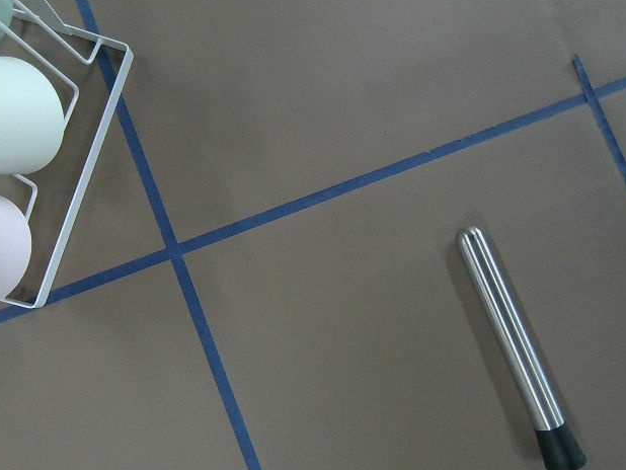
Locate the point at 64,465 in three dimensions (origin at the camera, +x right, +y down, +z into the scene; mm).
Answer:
(-196, 182, 369)

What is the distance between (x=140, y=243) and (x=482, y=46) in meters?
0.353

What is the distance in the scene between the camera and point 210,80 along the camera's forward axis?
41.2cm

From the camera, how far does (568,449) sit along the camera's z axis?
0.374 metres

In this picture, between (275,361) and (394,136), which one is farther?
(394,136)

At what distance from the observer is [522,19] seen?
440 millimetres

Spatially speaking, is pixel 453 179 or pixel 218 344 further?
pixel 453 179

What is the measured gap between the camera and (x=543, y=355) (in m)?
0.405

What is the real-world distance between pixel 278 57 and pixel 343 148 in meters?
0.100

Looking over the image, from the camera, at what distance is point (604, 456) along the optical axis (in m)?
0.399

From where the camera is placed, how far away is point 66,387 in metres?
0.376

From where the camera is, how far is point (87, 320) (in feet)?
1.255

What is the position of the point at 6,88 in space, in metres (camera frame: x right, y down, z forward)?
(-0.181, -0.087, 0.279)

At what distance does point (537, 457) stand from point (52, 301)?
42.4cm

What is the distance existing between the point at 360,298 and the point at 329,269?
35 millimetres

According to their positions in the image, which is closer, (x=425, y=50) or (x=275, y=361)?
(x=275, y=361)

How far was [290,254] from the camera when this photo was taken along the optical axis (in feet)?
1.314

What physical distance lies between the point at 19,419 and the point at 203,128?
0.910 feet

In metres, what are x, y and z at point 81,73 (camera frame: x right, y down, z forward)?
(-0.197, -0.138, 0.403)

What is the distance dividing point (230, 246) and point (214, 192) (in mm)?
48

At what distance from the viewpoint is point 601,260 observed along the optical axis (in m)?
0.419
